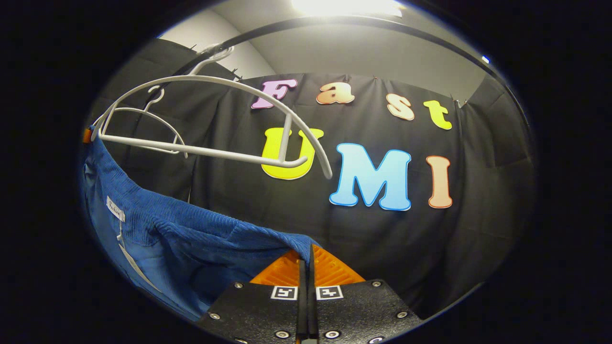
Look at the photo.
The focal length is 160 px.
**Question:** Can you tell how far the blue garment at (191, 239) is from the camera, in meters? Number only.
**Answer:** 0.14

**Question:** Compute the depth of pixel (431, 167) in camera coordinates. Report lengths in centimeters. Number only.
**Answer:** 56

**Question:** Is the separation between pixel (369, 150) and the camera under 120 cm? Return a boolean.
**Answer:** true

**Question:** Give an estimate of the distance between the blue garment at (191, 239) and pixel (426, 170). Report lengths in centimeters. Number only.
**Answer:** 84

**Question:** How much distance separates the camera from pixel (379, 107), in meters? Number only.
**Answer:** 0.70

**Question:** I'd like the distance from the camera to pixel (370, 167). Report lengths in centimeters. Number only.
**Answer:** 63

